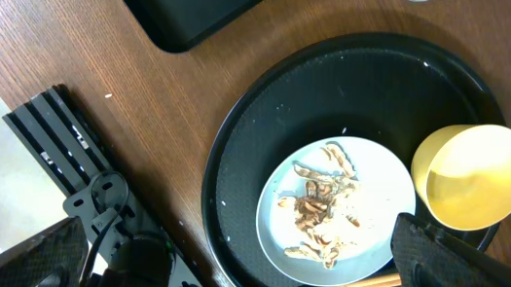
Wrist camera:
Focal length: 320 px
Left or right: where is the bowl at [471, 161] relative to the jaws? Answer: right
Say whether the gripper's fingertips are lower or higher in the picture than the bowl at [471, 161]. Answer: lower
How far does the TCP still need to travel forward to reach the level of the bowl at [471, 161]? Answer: 240mm
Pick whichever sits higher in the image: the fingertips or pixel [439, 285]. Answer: the fingertips
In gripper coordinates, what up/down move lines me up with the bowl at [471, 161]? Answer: down: 134mm
